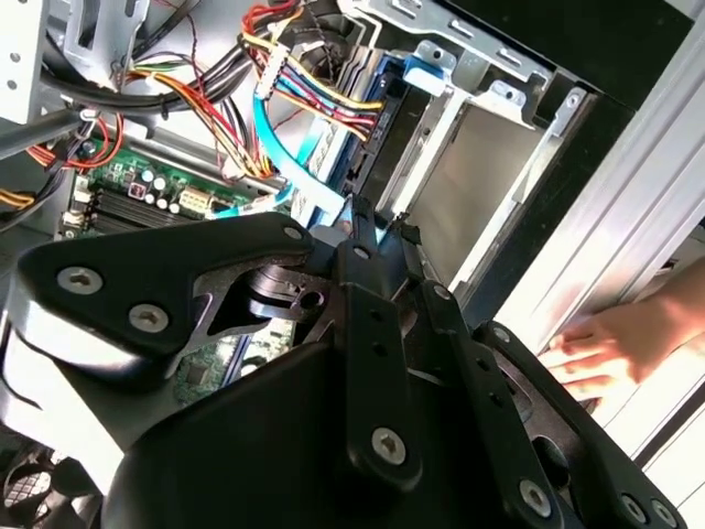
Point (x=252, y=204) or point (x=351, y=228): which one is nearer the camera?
point (x=351, y=228)
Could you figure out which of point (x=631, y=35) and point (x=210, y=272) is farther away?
point (x=631, y=35)
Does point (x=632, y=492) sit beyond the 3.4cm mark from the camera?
yes
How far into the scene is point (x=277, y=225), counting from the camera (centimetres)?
11.0cm
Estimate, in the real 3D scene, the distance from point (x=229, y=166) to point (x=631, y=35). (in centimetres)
25.7cm
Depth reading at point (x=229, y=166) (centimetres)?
32.7cm
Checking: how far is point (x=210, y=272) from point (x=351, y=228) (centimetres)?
6.4cm
